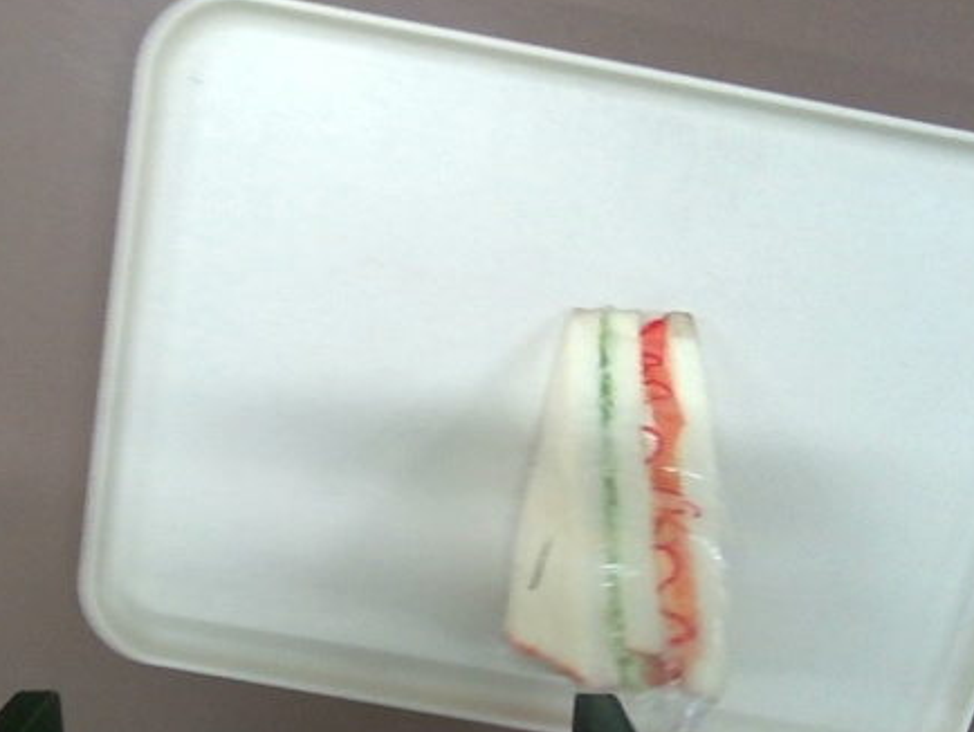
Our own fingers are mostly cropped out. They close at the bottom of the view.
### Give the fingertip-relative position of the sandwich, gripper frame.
Right by 0.088 metres, up by 0.007 metres and forward by 0.133 metres.

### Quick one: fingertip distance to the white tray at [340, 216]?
Approximately 0.217 metres.

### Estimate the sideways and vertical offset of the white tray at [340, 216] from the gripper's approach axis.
Left by 0.006 metres and up by 0.103 metres.

